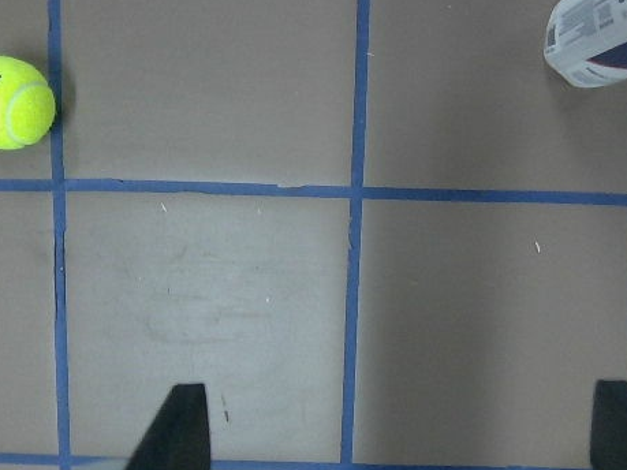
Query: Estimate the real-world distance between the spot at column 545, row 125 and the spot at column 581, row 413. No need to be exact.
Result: 24 centimetres.
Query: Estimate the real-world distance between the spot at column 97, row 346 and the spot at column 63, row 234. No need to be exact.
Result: 10 centimetres.
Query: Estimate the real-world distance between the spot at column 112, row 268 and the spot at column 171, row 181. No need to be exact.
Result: 9 centimetres.
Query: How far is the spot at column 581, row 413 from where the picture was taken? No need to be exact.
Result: 51 centimetres.
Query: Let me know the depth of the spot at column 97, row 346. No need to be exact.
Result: 54 centimetres.
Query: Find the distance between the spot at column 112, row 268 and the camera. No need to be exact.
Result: 54 centimetres.
